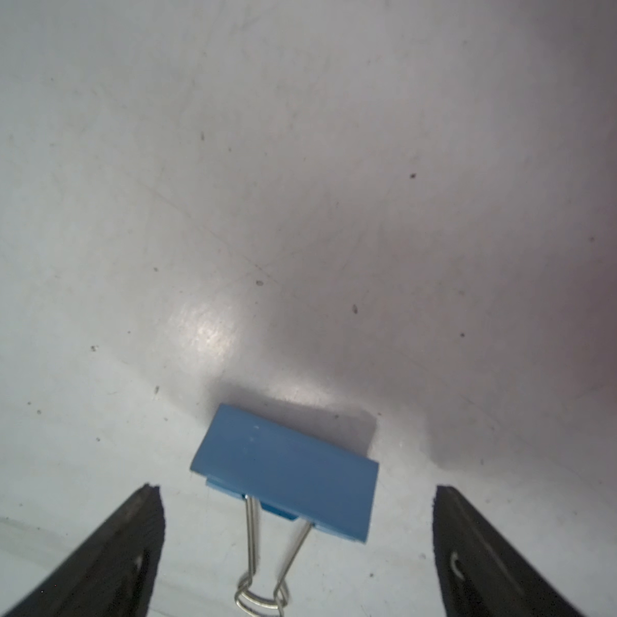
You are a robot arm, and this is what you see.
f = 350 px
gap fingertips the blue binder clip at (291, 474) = 8 mm
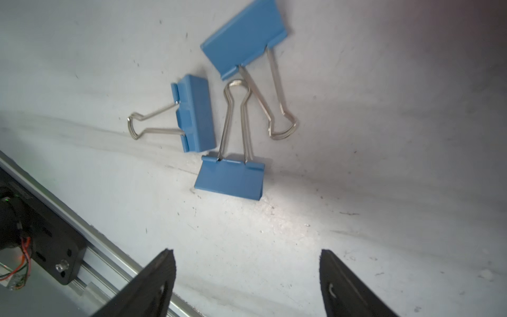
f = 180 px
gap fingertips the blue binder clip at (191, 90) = 109 mm
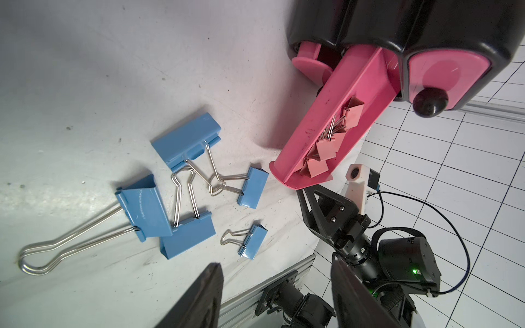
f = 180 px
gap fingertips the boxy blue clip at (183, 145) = 111 mm
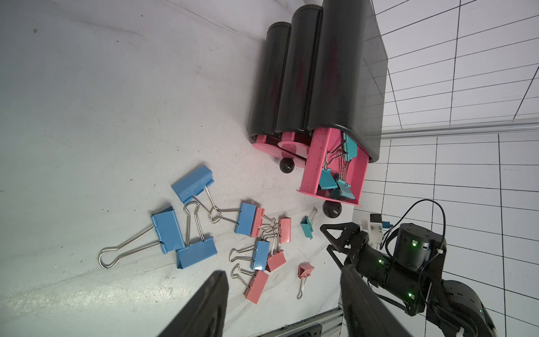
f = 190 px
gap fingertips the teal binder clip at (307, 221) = 421 mm
